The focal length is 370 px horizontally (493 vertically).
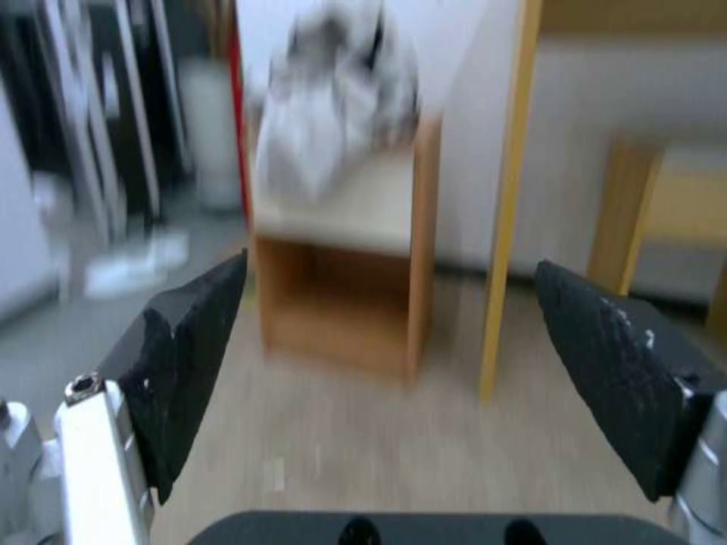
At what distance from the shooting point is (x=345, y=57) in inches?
27.64

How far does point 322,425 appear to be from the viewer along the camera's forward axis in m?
0.783

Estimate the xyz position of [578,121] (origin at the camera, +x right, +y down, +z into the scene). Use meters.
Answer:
(0.620, -0.323, 1.046)

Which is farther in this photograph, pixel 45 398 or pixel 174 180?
pixel 174 180

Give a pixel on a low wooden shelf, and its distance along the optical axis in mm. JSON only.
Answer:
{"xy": [341, 303], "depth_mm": 996}

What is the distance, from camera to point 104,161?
1.388 meters

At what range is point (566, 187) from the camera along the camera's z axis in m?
1.106

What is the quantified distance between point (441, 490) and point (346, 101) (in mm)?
567

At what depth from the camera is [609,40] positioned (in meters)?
0.907

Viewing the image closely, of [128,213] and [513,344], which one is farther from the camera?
[128,213]

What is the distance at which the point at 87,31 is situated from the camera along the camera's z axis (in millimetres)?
1273

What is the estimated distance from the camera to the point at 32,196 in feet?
3.622

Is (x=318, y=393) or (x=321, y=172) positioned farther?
(x=318, y=393)

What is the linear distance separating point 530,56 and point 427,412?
56.2 cm

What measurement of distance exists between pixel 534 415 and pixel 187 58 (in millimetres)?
1897

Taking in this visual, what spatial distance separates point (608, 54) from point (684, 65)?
17.9 cm

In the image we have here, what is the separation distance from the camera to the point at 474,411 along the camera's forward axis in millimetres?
812

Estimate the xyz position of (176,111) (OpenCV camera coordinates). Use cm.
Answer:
(-95.2, -61.7, 188.1)
